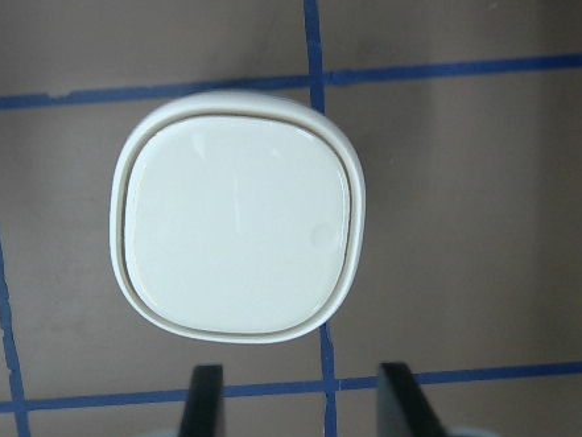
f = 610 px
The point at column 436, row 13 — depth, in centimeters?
approx. 42.5 cm
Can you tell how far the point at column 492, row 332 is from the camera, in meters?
approx. 0.496 m
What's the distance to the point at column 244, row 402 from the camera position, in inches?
approx. 19.7 in
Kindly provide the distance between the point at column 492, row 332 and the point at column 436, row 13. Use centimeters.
approx. 24.7 cm
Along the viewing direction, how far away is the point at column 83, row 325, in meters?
approx. 0.473 m
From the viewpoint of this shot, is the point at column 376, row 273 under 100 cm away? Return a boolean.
true
